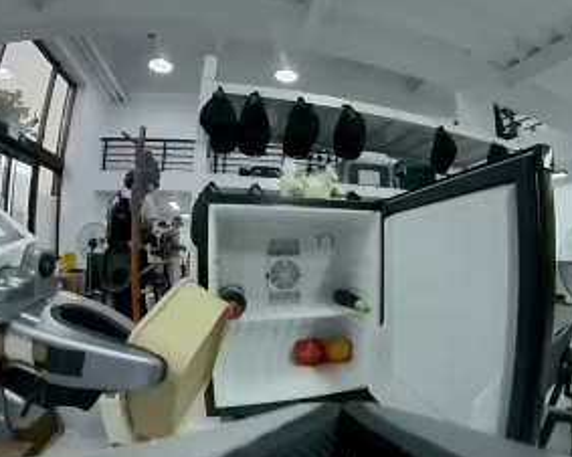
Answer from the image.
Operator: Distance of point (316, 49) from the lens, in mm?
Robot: Roughly 2205 millimeters from the viewpoint.
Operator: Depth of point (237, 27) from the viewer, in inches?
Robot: Somewhere near 79.7 inches.
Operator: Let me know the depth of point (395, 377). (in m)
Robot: That's 0.568 meters.
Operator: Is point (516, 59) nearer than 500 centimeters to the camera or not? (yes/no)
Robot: Yes
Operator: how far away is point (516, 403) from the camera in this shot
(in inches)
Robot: Roughly 10.1 inches.
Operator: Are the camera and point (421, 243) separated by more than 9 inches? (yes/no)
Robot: Yes
